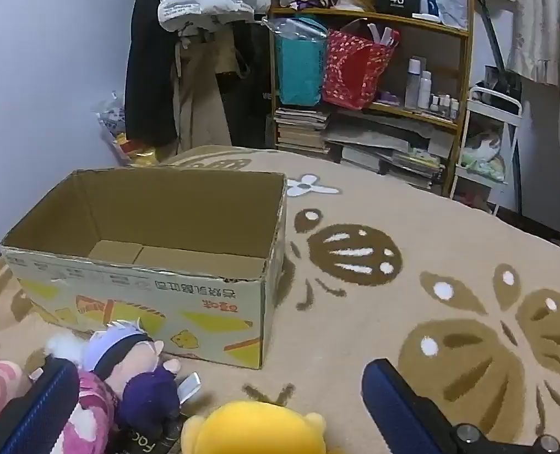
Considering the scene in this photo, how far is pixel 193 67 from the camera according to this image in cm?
108.6

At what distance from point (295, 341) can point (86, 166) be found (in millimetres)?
1244

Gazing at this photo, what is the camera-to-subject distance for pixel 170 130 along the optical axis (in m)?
1.178

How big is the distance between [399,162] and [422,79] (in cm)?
32.0

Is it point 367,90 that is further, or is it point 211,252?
point 367,90

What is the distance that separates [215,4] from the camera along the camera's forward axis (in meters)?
0.780

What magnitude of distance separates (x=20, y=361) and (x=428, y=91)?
130.1 centimetres

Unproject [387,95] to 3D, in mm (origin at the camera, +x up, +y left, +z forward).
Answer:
(481, -403, 1134)

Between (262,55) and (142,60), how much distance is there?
0.474 metres

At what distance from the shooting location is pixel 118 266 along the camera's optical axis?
212mm

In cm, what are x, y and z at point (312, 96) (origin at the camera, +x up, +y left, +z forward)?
(45.4, -12.5, 112.1)

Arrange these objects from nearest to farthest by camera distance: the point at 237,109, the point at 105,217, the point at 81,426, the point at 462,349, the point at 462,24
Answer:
the point at 81,426, the point at 462,349, the point at 105,217, the point at 462,24, the point at 237,109

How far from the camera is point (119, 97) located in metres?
1.167

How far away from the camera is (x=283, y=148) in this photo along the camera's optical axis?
4.220ft

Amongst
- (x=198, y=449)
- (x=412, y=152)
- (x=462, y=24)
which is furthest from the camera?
(x=412, y=152)

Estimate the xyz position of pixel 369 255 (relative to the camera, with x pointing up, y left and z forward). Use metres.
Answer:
(-0.033, -0.109, 0.401)

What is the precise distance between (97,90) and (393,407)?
55.22 inches

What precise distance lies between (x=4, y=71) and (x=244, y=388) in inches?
47.61

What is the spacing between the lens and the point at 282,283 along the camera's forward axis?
360 millimetres

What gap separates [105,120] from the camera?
1.103 m

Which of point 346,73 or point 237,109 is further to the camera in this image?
point 237,109

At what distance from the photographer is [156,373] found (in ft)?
0.690

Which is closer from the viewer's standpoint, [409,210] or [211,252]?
[211,252]
